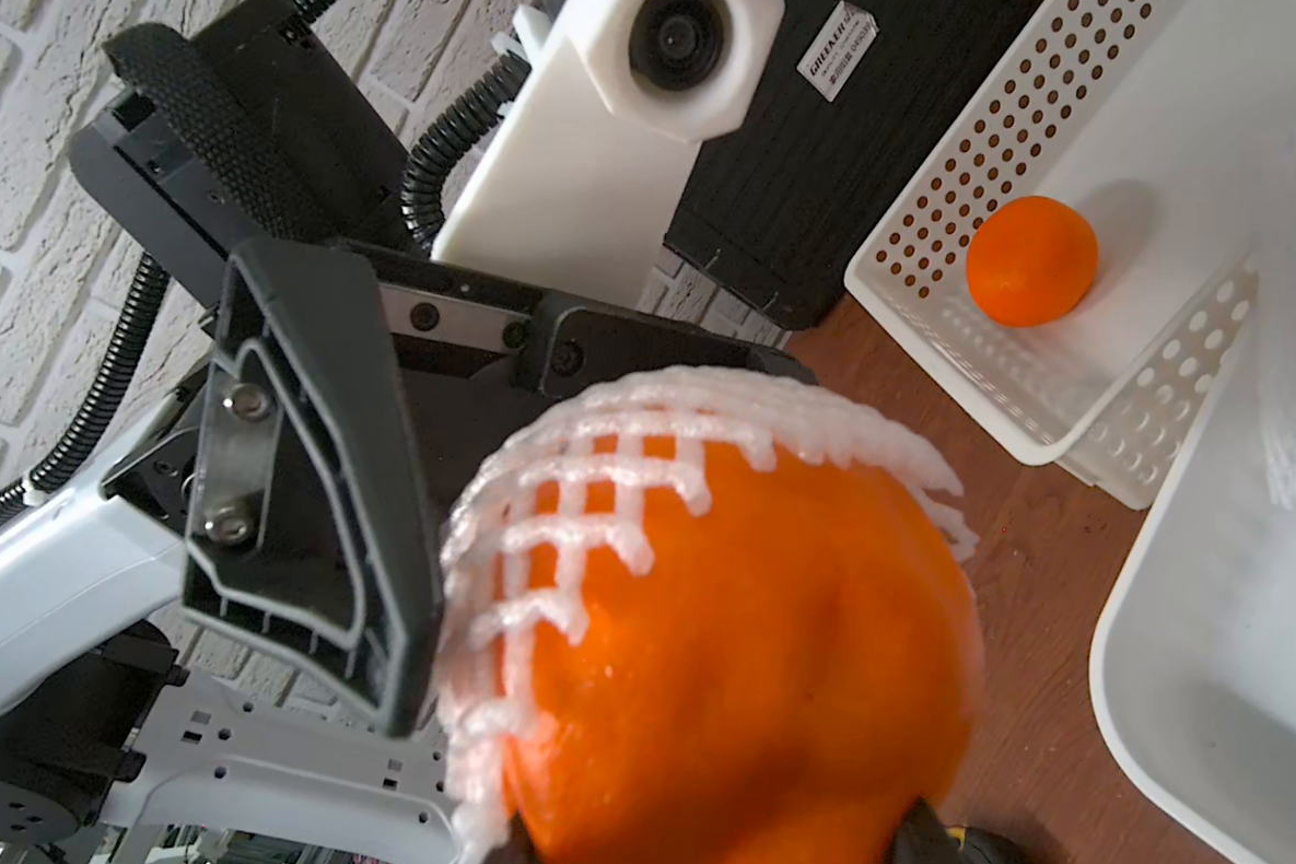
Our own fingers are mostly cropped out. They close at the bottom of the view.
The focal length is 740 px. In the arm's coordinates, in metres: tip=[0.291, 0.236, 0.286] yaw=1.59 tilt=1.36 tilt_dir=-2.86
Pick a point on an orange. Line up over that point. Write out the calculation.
Orange: at (734, 686)
Spot straight below the gripper: (731, 842)
Offset right in the picture ≈ 0.017 m
Offset up in the picture ≈ 0.010 m
Picture right, in the arm's axes = (cos(yaw), sin(yaw)) = (cos(1.59), sin(1.59)) = (-0.019, 1.000)
Picture up, in the arm's axes = (-sin(yaw), cos(yaw)) = (-1.000, -0.019)
Move = offset right × picture right + offset up × picture up = 0.017 × (-0.019, 1.000) + 0.010 × (-1.000, -0.019) = (-0.010, 0.017) m
Target = tip + move = (0.291, 0.236) + (-0.010, 0.017) = (0.281, 0.253) m
Length of the move = √((-0.010)² + 0.017²) = 0.01972 m
Lined up already (within 0.02 m)? 0.01972 < 0.02, so yes
